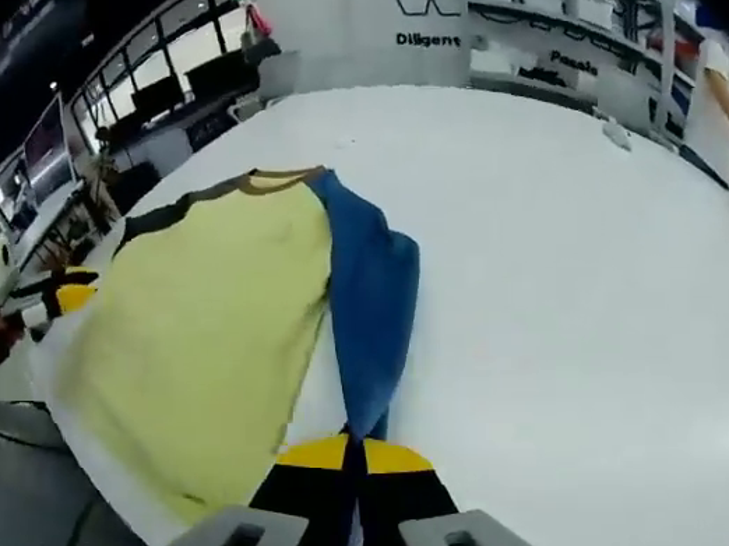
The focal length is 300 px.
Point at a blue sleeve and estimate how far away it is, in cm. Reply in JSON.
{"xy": [374, 278], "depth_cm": 21.4}
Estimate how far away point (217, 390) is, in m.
0.202
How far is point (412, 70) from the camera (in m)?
0.821
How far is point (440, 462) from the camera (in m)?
0.149
